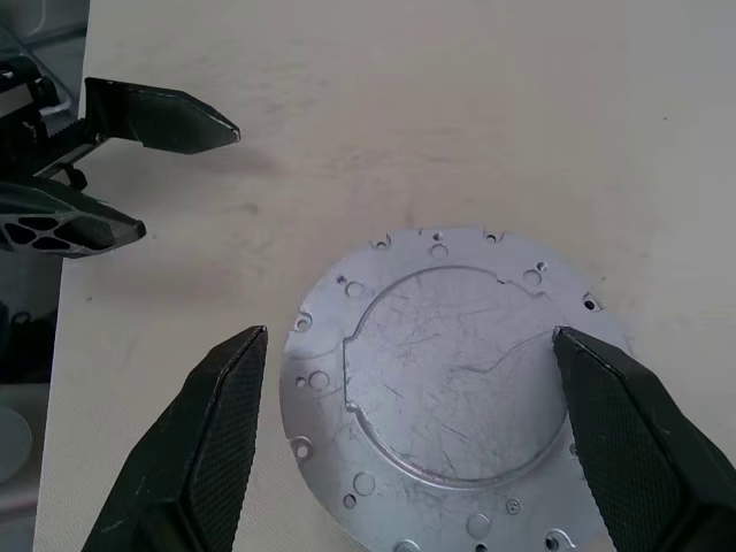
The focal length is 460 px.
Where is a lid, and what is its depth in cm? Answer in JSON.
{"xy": [443, 396], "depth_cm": 9.7}
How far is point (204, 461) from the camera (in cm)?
6.6
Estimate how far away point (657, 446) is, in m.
0.066
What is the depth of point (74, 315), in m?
0.182
